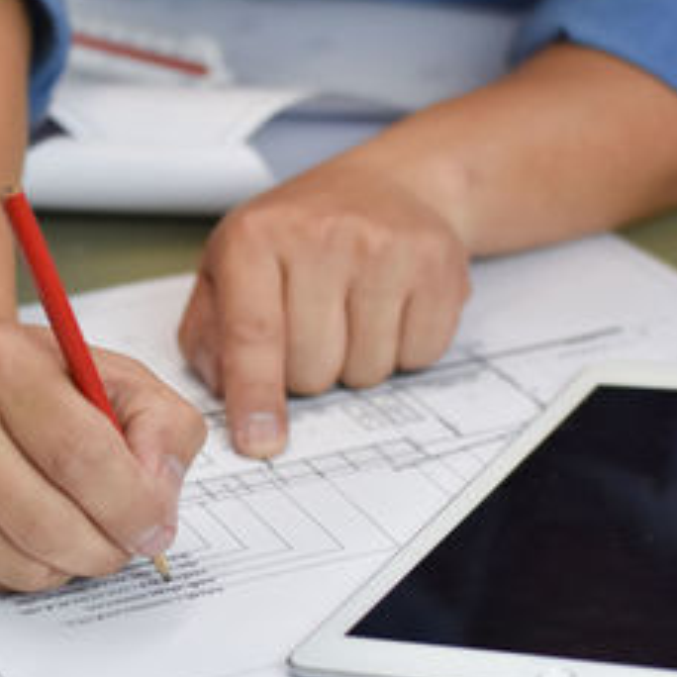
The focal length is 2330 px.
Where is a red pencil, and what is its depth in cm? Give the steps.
Pixel: (60, 313)
Edge pixels: (10, 188), (167, 580)
Size in pixels = √((167 − 10)² + (580 − 188)²) = 422 px
Real size ≈ 14.3 cm
Distance from the camera = focal length × real size ÷ size in pixels = 2330 × 14.3 ÷ 422 = 79.0 cm
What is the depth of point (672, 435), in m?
0.87
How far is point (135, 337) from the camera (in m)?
1.00
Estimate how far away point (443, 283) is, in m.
0.97
